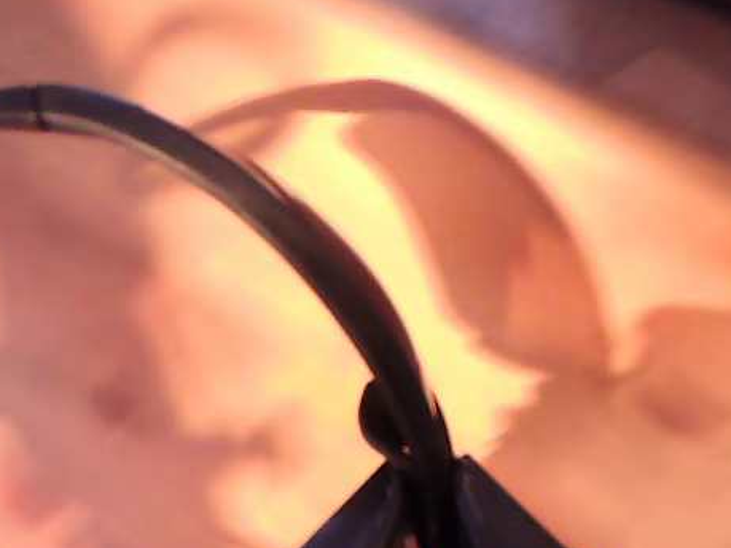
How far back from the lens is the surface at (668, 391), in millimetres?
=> 145
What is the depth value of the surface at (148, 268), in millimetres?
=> 210
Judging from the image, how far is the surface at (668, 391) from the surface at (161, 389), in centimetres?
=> 15.0
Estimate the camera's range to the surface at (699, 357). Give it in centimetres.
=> 14.0
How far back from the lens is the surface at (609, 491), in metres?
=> 0.159
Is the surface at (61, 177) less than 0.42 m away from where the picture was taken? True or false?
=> true
